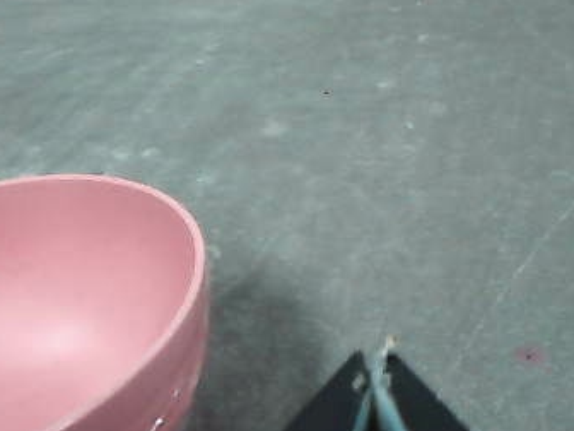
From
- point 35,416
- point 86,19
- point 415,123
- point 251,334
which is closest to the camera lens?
point 35,416

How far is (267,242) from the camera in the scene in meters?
0.383

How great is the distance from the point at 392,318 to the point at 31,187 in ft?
0.501

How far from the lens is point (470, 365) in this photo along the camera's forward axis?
0.292 meters

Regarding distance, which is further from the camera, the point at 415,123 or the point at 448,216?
the point at 415,123

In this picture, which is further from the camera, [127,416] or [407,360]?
[407,360]

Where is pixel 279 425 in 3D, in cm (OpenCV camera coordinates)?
(-0.3, 7.7, 28.5)

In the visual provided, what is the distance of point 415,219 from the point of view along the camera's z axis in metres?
0.379

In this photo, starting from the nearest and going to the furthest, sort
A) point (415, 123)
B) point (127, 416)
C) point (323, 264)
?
1. point (127, 416)
2. point (323, 264)
3. point (415, 123)

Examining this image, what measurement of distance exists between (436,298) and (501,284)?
1.16 inches

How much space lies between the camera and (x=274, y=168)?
443 mm

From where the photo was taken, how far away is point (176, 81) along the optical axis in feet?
1.868

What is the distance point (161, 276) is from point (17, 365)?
69 millimetres

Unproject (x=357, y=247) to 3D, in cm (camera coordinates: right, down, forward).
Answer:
(3.4, 1.5, 36.9)

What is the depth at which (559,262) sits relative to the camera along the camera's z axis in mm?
334

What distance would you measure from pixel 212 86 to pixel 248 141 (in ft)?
0.304

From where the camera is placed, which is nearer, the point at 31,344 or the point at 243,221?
the point at 31,344

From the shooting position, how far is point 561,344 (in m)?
0.293

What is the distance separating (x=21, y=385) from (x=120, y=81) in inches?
12.62

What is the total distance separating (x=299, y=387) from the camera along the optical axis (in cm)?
29.9

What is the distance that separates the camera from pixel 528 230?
0.357 meters

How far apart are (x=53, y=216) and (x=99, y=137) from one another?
0.667ft

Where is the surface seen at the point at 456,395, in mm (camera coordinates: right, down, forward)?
(63, 67, 281)
